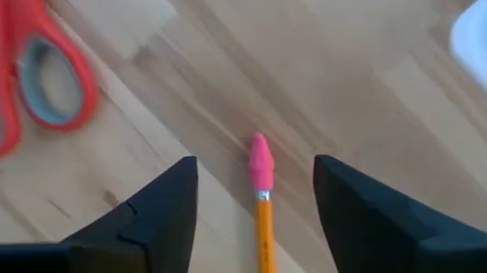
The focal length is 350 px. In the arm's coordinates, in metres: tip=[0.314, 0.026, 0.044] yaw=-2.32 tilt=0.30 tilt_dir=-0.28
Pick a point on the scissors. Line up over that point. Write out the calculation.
Scissors: at (9, 30)
Where the gripper would land: (268, 138)
Offset right in the picture ≈ -0.123 m
Offset up in the picture ≈ 0.050 m
Picture right, in the arm's axes = (cos(yaw), sin(yaw)) = (cos(-2.32), sin(-2.32)) = (-0.681, -0.732)
Picture up, in the arm's axes = (-sin(yaw), cos(yaw)) = (0.732, -0.681)
Move = offset right · picture right + offset up · picture up = -0.123 · (-0.681, -0.732) + 0.050 · (0.732, -0.681) = (0.120, 0.056) m
Target = tip + move = (0.314, 0.026) + (0.120, 0.056) = (0.434, 0.082) m
Length of the move = √(0.120² + 0.056²) = 0.132 m
Already lined up (within 0.02 m)? 0.132 ≥ 0.02, so no
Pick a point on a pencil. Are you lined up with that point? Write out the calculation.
Pencil: at (260, 166)
Where the gripper would land: (268, 138)
Offset right in the picture ≈ -0.002 m
Offset up in the picture ≈ -0.013 m
Picture right, in the arm's axes = (cos(yaw), sin(yaw)) = (cos(-2.32), sin(-2.32)) = (-0.681, -0.732)
Picture up, in the arm's axes = (-sin(yaw), cos(yaw)) = (0.732, -0.681)
Move = offset right · picture right + offset up · picture up = -0.002 · (-0.681, -0.732) + (-0.013) · (0.732, -0.681) = (-0.008, 0.010) m
Target = tip + move = (0.314, 0.026) + (-0.008, 0.010) = (0.306, 0.036) m
Length of the move = √((-0.008)² + 0.010²) = 0.013 m
Lined up (within 0.02 m)? 0.013 < 0.02, so yes
